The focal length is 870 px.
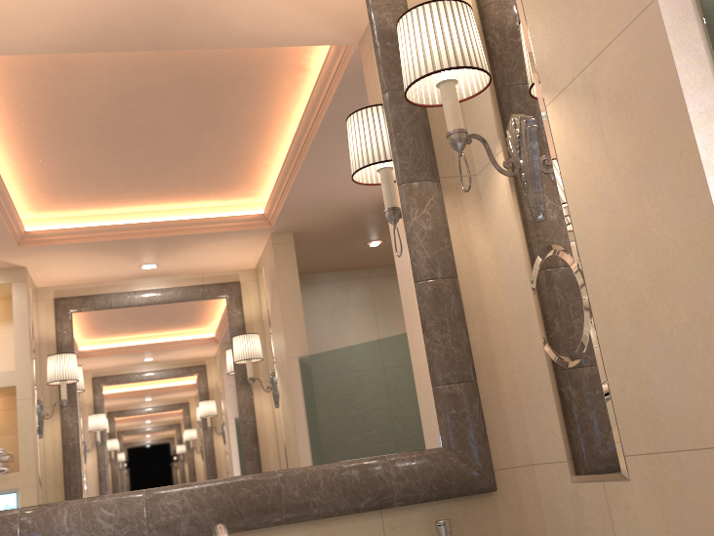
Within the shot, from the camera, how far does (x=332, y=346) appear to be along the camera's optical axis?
5.81 ft

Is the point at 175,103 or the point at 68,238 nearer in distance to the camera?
the point at 68,238

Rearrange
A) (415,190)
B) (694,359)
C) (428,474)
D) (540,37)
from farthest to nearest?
(415,190) → (428,474) → (540,37) → (694,359)

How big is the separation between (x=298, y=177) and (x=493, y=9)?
21.1 inches

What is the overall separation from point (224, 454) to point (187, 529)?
0.15 meters

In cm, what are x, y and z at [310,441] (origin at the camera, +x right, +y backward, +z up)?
(-9, -171, -34)

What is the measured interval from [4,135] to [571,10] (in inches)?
44.3

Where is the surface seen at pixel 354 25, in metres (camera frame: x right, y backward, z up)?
(-0.01, -1.97, 0.56)

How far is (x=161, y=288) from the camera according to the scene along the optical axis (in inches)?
67.7

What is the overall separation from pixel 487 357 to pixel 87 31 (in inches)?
43.5

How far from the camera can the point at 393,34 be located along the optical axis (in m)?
1.97

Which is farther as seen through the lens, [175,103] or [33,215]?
[175,103]

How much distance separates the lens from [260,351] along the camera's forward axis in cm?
173

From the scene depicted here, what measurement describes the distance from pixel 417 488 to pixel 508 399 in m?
0.28

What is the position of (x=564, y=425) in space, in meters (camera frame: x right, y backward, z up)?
(0.39, -1.67, -0.30)

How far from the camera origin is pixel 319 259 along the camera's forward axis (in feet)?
5.94

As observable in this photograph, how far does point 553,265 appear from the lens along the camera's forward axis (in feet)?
5.40

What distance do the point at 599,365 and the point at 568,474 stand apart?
0.90ft

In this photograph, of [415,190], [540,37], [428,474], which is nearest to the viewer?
[540,37]

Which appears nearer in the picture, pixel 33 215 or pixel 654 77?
pixel 654 77

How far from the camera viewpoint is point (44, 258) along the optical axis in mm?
1682

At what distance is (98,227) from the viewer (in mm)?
1721

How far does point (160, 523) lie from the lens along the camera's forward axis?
5.22 feet
